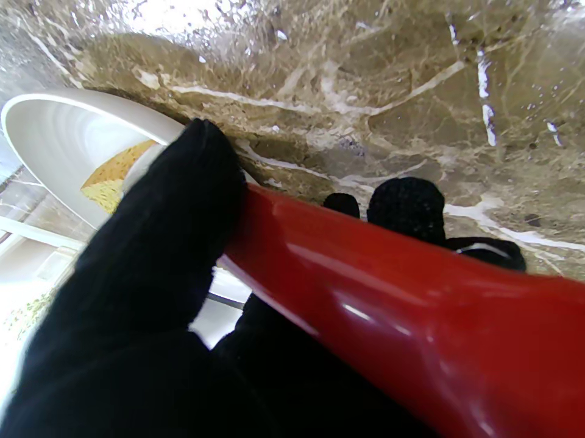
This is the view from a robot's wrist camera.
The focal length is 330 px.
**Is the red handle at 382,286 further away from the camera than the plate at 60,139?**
no

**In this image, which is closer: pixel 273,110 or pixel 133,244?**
pixel 133,244

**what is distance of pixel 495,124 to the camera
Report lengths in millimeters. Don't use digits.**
one hundred thirty-six millimetres

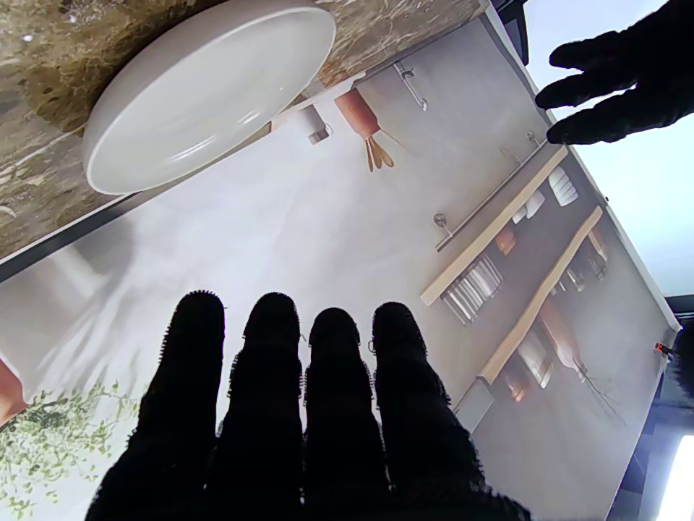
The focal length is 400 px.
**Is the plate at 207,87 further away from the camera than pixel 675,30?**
yes

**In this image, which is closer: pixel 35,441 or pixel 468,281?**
pixel 35,441

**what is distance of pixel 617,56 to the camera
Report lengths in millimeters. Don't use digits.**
two hundred seventy-three millimetres

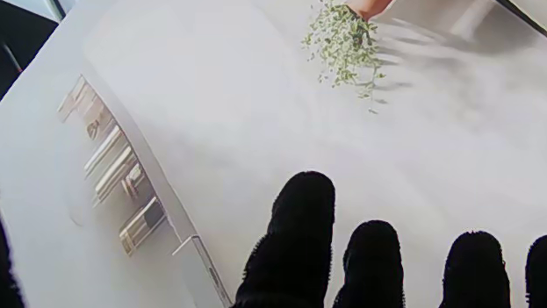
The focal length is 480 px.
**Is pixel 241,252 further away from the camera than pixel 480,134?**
yes

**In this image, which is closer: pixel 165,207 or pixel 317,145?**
pixel 317,145

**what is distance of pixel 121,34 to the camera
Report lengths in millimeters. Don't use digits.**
one thousand one hundred millimetres

